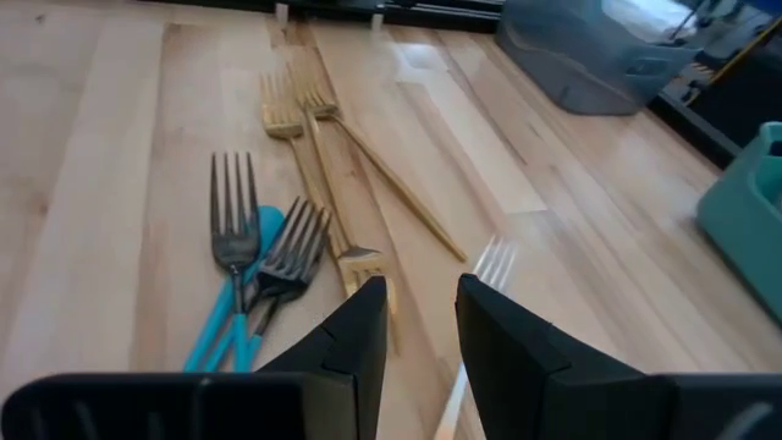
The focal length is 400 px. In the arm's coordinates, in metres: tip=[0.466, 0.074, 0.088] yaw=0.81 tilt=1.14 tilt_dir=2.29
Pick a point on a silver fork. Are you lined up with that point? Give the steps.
Silver fork: at (491, 262)
Going straight down, the gripper lands at: (369, 412)
Error right in the image ≈ 0.076 m
Error up in the image ≈ 0.097 m
Image right, in the arm's axes = (cos(yaw), sin(yaw)) = (cos(0.81), sin(0.81)) = (0.689, 0.724)
Image up, in the arm's axes = (-sin(yaw), cos(yaw)) = (-0.724, 0.689)
Move = error right × image right + error up × image up = 0.076 × (0.689, 0.724) + 0.097 × (-0.724, 0.689) = (-0.018, 0.122) m
Target = tip + move = (0.466, 0.074) + (-0.018, 0.122) = (0.448, 0.196) m
Distance to move = √((-0.018)² + 0.122²) = 0.123 m
Lined up (within 0.02 m)? 0.123 ≥ 0.02, so no
